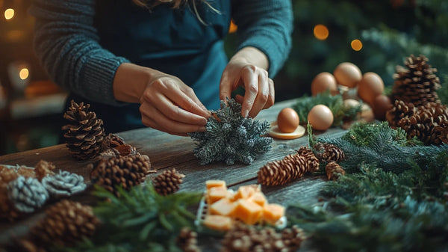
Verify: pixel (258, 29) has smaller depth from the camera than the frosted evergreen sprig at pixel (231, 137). No.
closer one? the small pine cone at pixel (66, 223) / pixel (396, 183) The small pine cone at pixel (66, 223).
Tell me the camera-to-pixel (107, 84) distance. ~0.83 meters.
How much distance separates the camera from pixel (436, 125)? ~0.77 meters.
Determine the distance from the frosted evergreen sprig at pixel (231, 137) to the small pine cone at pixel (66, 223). ~0.31 meters.
